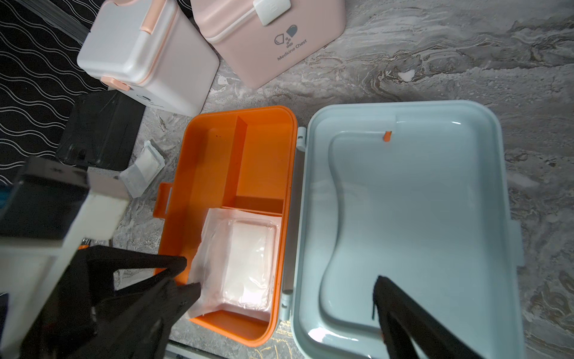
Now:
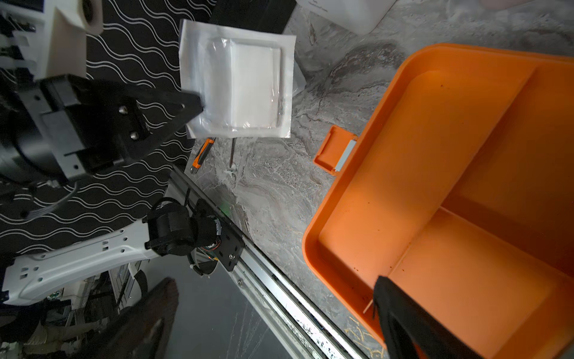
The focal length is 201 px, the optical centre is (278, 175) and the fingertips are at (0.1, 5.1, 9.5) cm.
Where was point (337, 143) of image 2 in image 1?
[165, 195]
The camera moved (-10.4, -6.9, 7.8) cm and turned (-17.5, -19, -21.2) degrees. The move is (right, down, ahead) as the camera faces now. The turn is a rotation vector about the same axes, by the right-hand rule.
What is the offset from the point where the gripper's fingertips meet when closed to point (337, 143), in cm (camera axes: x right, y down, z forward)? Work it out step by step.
Match in image 1: (165, 195)
Lens distortion: small
With the camera's turn undone = (165, 195) rotated by (17.5, 19, 21.2) degrees = (249, 107)
Parallax in x = 249 − 337 = -88 px
Pixels from centre = 249 − 278 = -29 px
Depth = (focal length × move right − pixels from centre × move ahead) / parallax = (201 × (-10.4) − (-29) × 7.8) / (-88) = (-2090.4 − (-226.2)) / (-88) = -1864.2 / (-88) = 21.2 cm
Right of the camera ≈ 6.3 cm
Down from the camera ≈ -3.1 cm
Offset = (right, down, depth) − fingertips = (6.3, -3.1, 21.2) − (0.1, 5.1, 9.5) = (6.2, -8.2, 11.7) cm
If I closed now, would that point be between the fingertips? no
